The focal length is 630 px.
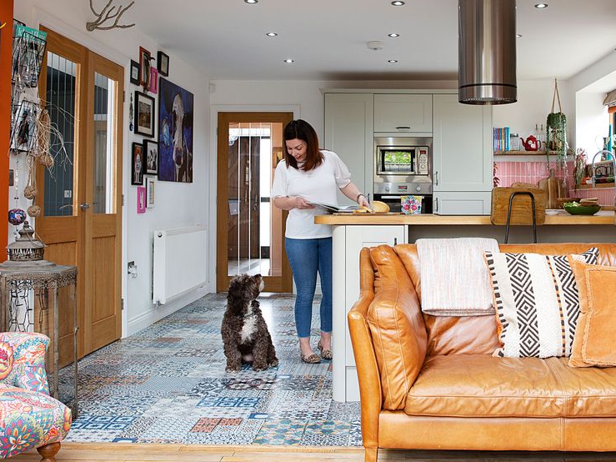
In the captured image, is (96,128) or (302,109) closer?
(96,128)

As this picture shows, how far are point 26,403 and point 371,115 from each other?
4927 millimetres

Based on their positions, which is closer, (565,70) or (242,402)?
(242,402)

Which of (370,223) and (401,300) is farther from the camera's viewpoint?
(370,223)

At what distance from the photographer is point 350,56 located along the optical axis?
5856 millimetres

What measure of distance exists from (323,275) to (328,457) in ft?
5.05

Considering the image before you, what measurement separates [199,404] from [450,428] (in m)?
1.54

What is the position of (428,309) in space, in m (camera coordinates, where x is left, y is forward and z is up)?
(-0.49, 2.49, -0.32)

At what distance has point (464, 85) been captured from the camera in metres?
3.78

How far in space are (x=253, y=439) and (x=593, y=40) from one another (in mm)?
4287

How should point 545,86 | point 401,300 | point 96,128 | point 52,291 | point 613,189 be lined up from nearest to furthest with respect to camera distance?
point 401,300 < point 52,291 < point 96,128 < point 613,189 < point 545,86

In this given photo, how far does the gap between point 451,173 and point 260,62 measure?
7.25 feet

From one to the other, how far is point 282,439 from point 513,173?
15.9ft

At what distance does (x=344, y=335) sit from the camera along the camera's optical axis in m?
3.12

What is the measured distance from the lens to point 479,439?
203 centimetres

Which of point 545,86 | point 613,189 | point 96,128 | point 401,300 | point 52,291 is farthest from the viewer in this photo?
point 545,86

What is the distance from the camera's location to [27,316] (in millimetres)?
3221

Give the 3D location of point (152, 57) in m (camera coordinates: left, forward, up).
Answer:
(1.29, 5.41, 1.45)

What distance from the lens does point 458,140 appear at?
20.7 feet

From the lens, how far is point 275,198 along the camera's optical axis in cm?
376

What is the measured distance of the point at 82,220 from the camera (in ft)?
13.8

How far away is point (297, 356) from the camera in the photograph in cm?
409

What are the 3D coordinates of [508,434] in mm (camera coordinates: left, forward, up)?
(-661, 2021, -673)
